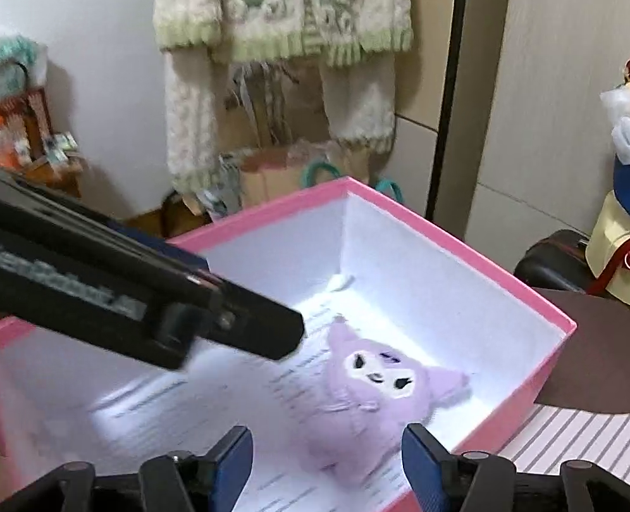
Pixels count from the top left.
1. Is the spot at (x=183, y=157) in front of the spot at (x=400, y=159), as seen from the camera? Yes or no?
Yes.
2. Is the spot at (x=563, y=278) in front of the spot at (x=368, y=116), as seen from the camera? Yes or no?
Yes.
3. Is the spot at (x=197, y=50) in front of the spot at (x=159, y=269), as seen from the camera? Yes or no?
No.
4. What's the z-distance of the spot at (x=215, y=89) from the camera (cm)?
Approximately 96.4 cm.
